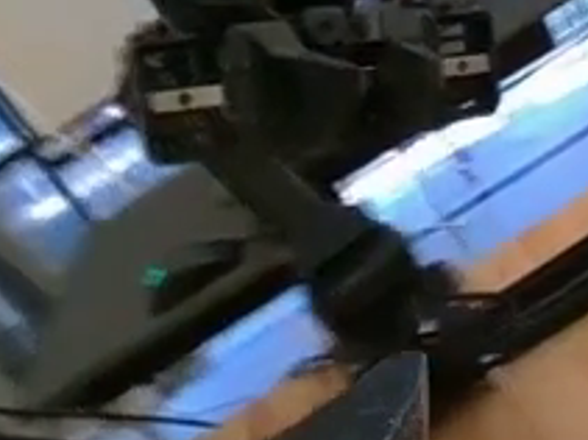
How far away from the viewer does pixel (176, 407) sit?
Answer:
It's roughly 1.012 metres from the lens.
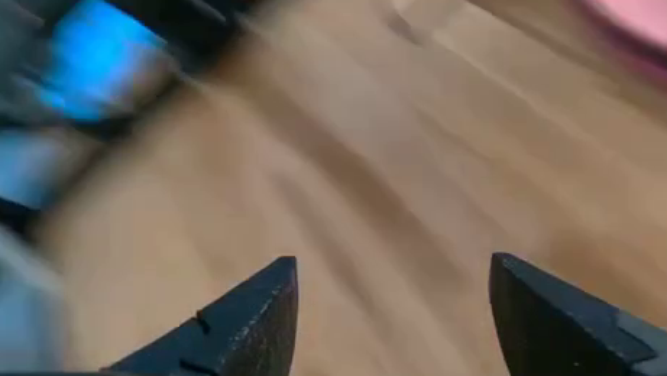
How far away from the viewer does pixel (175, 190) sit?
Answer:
It's roughly 0.559 metres from the lens.
